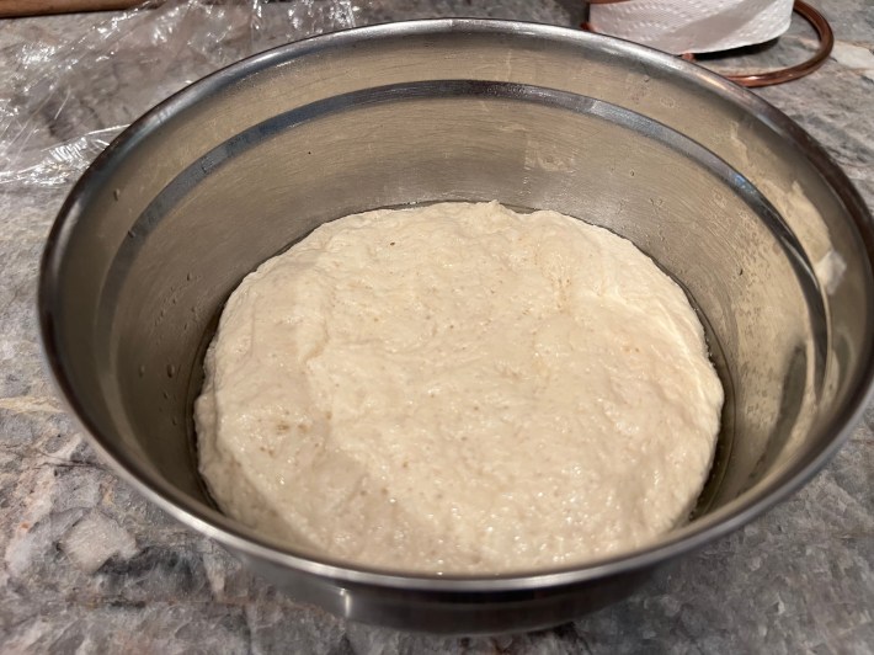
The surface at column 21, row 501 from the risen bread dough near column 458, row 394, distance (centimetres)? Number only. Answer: 17.0
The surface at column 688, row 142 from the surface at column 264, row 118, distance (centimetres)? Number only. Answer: 17.5
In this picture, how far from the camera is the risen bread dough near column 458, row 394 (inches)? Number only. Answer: 14.5
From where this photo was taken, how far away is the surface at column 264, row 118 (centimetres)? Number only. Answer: 40.9
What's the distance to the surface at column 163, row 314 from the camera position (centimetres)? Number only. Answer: 38.8
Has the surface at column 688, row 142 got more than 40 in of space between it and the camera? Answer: no
